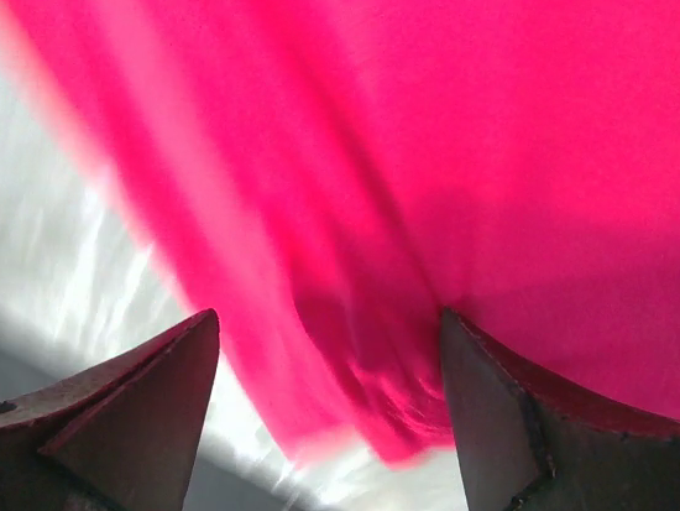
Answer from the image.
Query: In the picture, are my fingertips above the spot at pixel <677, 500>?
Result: Yes.
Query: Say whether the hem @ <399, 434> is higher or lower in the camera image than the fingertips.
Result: In the camera image, the hem @ <399, 434> appears lower than the fingertips.
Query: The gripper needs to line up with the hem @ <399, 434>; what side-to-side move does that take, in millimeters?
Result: Roughly 26mm to the right for the hem @ <399, 434>.
